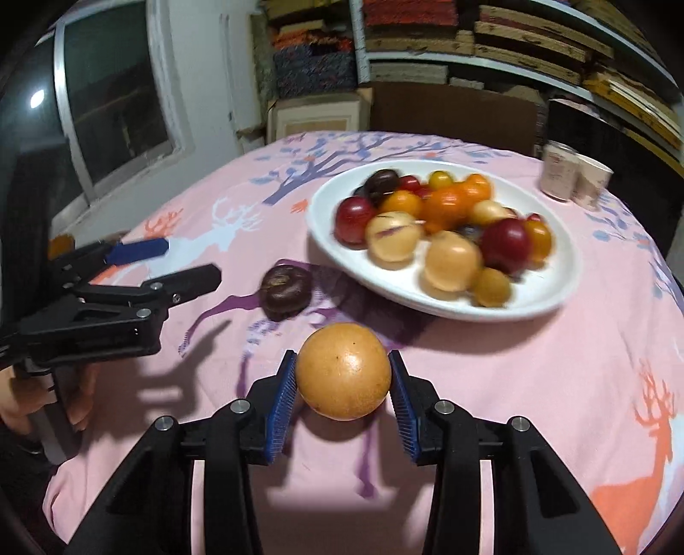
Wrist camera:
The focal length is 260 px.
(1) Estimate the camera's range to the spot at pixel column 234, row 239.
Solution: 267 mm
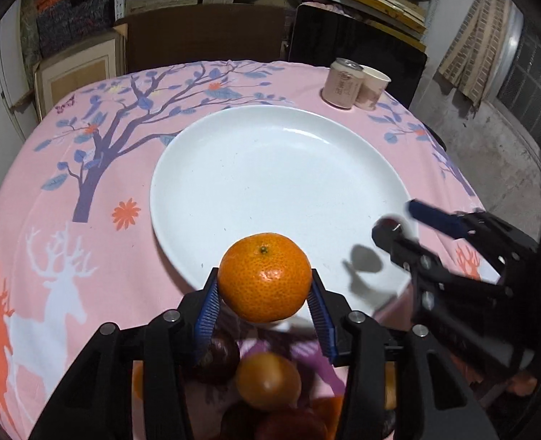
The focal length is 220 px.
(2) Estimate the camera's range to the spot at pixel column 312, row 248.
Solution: 188 mm
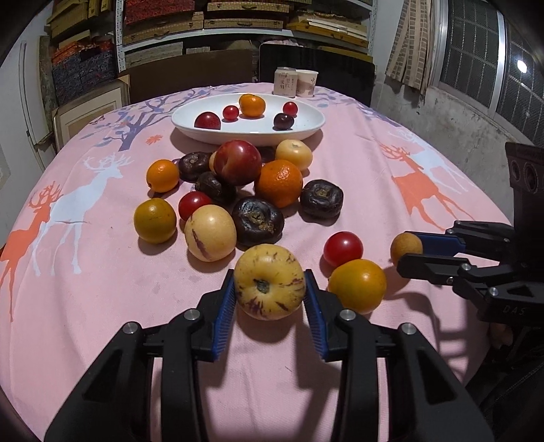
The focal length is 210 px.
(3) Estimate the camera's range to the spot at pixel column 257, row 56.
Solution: 1098 mm
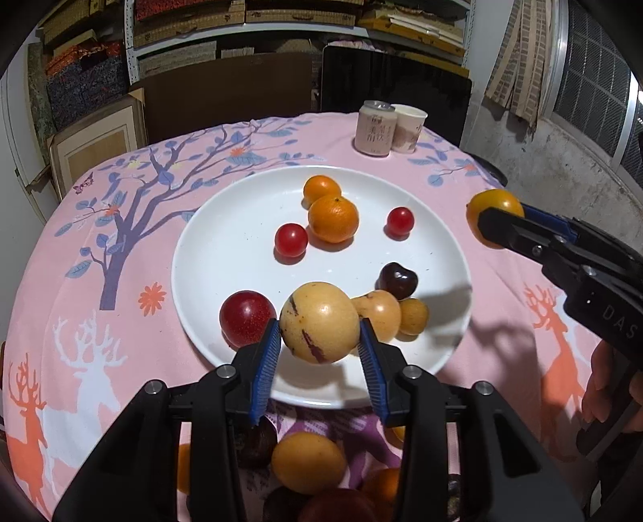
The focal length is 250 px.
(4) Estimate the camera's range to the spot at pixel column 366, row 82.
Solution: 2053 mm
